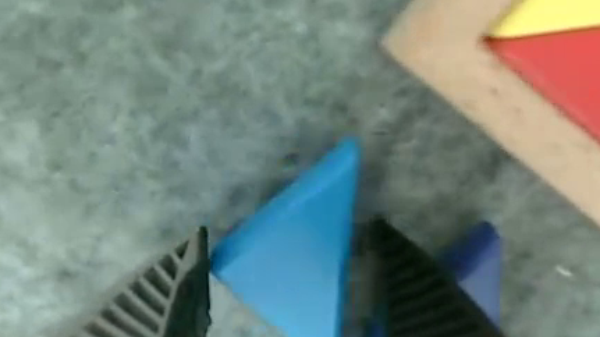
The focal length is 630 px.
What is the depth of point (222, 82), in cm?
10.4
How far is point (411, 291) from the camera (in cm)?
10.2
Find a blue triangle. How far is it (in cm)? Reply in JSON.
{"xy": [281, 261], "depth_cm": 10.8}
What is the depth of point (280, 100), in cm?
10.5
